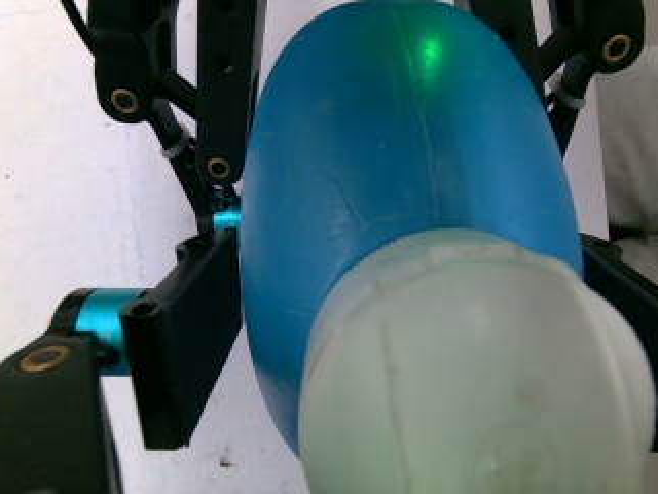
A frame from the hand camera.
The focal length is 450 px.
Q: Determine the distance from the surface at (280,455) to the blue shoulder at (399,155).
A: 26.8 cm
Q: Is the camera more than 3 cm away from the cap at (471,379)? Answer yes or no.
A: yes
Q: Does the blue shoulder at (399,155) lie beyond 3.1 cm of the camera? Answer yes or no.
A: yes
Q: Range to the surface at (385,223)?
A: 6.4 cm
